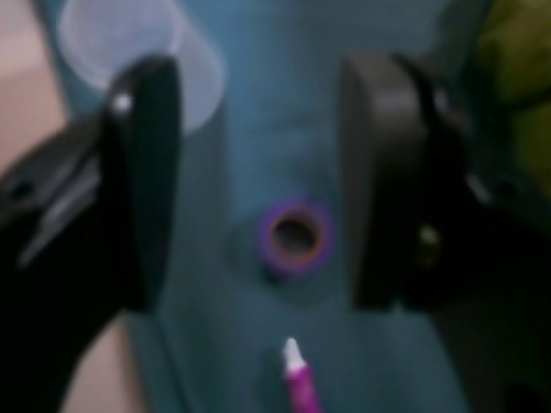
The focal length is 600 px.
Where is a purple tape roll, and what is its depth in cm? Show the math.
Position in the image: (294, 231)
Edges: (296, 200), (296, 279)
Apparent size = 279 − 200 = 79 px
True size ≈ 5.3 cm
Distance = focal length × true size / apparent size = 600 × 5.3 / 79 = 40.3 cm
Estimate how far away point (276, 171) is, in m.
0.43
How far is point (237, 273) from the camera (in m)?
0.42
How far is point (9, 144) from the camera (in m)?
0.43
